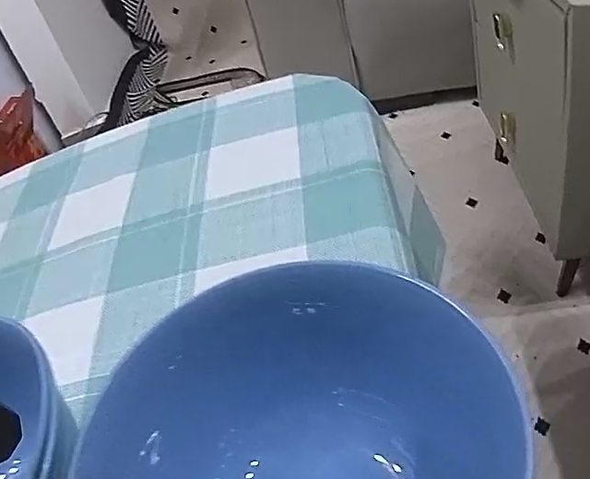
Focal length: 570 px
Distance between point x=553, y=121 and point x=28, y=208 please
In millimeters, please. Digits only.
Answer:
585
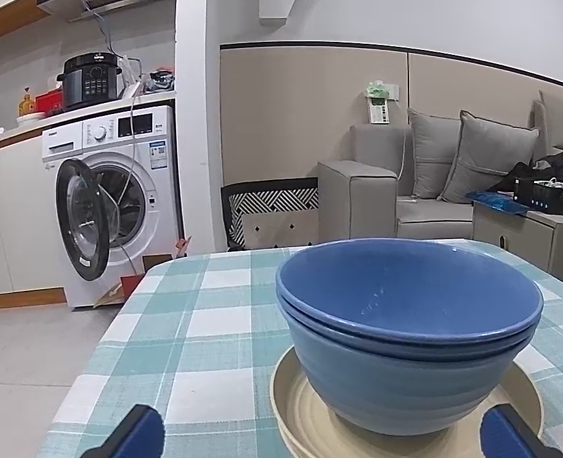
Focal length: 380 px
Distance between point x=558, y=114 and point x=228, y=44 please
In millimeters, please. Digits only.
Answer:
2052
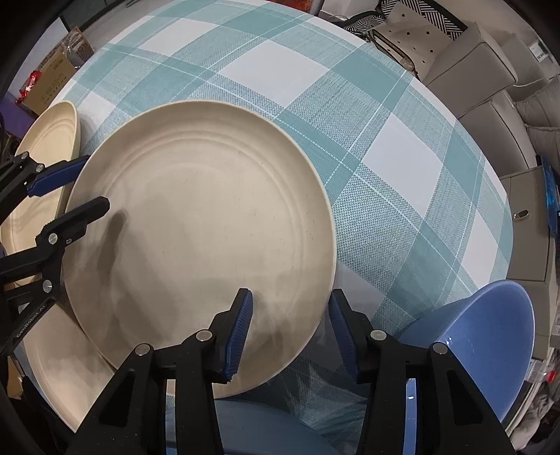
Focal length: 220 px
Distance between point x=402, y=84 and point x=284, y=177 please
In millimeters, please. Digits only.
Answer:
195
